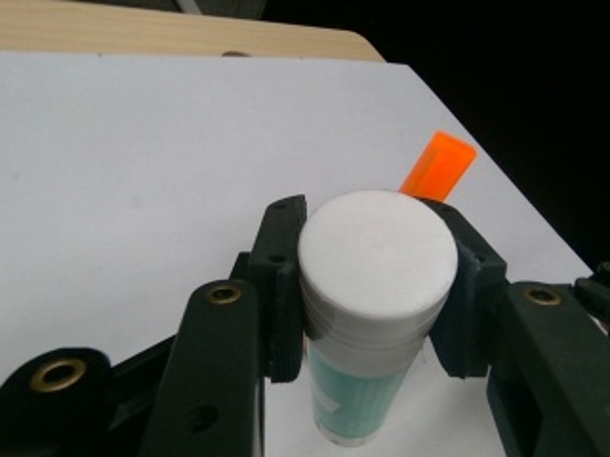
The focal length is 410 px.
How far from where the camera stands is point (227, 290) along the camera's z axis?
0.253ft

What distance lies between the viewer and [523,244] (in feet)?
1.373

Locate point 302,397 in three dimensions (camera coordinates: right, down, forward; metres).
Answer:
(-0.001, 0.095, 0.233)

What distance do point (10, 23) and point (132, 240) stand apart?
226mm

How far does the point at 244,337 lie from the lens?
0.210 ft

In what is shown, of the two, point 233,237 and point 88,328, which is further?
point 233,237

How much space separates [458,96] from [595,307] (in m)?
0.763

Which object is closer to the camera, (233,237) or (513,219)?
(233,237)

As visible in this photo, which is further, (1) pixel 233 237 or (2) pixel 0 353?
(1) pixel 233 237

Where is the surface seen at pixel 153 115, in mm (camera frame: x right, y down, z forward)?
(-111, -84, 310)

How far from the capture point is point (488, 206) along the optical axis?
433 mm

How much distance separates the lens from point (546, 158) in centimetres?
72.8

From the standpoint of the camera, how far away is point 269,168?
0.329 meters

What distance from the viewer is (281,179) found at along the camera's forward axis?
32.7cm

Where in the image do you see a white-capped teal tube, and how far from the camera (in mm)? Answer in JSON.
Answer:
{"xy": [374, 305], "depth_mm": 77}

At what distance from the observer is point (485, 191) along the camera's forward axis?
448 millimetres

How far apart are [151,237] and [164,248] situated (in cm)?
1.1

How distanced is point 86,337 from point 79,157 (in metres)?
0.119
